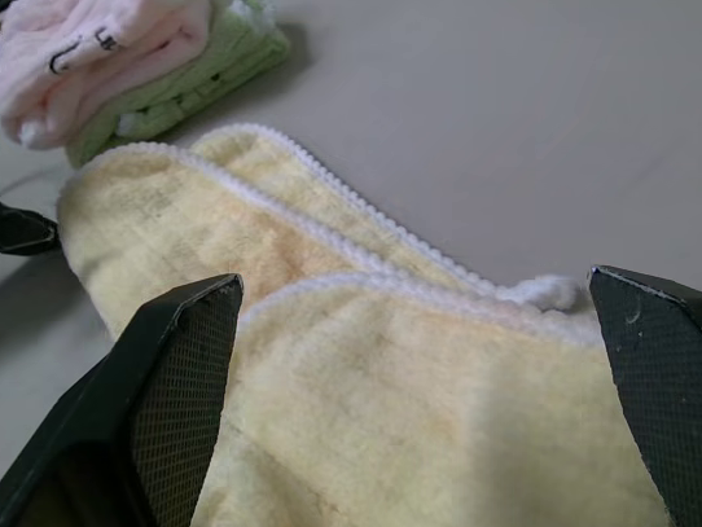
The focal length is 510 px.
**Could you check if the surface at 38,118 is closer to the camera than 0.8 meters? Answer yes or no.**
Yes.

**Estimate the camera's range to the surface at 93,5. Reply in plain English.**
The z-distance from the camera to the surface at 93,5 is 0.318 meters.

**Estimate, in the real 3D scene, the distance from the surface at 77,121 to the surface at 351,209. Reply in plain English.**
A straight line from the surface at 77,121 to the surface at 351,209 would be 0.207 meters long.

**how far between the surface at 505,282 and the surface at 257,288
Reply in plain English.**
The 3D distance between the surface at 505,282 and the surface at 257,288 comes to 0.105 meters.

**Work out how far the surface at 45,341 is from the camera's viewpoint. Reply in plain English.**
From where the picture was taken, the surface at 45,341 is about 0.274 meters away.

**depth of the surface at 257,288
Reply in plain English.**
The depth of the surface at 257,288 is 0.225 meters.

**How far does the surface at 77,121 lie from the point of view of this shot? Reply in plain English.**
From the lens, the surface at 77,121 is about 0.330 meters away.

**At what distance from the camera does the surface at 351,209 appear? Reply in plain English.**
The camera sees the surface at 351,209 at a depth of 0.240 meters.

